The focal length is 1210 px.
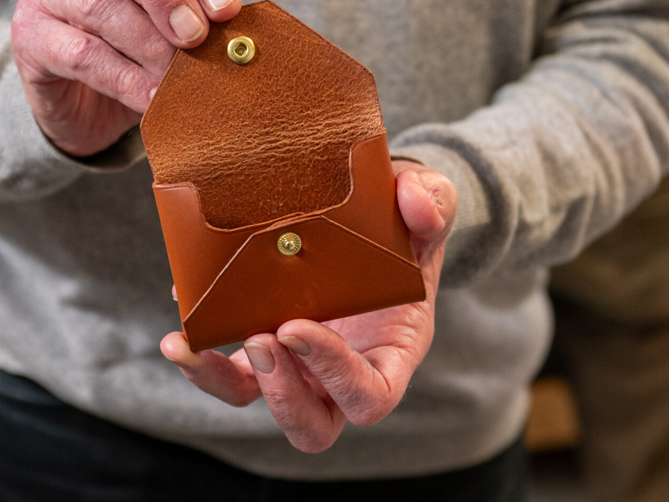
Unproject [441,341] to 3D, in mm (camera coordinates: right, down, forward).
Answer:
(70, 60, 805)

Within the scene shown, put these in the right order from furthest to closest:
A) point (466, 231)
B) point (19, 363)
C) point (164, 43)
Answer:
point (19, 363), point (466, 231), point (164, 43)

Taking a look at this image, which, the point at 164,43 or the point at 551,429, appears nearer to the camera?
the point at 164,43

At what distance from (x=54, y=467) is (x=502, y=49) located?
411 mm

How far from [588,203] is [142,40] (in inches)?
11.9

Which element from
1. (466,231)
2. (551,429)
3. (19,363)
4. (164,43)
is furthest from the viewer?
(551,429)

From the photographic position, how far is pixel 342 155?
618 mm

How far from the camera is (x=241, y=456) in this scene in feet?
2.59

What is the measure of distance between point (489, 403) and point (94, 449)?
10.6 inches

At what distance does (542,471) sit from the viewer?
7.13ft

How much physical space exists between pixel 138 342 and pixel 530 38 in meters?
0.32

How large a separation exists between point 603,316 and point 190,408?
0.84 metres

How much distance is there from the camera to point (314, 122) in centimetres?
62

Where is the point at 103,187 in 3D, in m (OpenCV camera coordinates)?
(-0.15, -0.04, 0.76)

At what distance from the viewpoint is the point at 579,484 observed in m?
2.15

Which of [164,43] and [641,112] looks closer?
[164,43]

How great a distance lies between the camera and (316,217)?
0.61m

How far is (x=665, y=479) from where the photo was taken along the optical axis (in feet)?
5.02

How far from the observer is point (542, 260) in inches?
29.7

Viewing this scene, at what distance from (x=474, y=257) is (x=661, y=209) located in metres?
0.79

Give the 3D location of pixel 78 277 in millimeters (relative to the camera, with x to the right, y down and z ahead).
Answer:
(-164, 17, 771)

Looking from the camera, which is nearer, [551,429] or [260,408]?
[260,408]

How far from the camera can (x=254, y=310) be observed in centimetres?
61
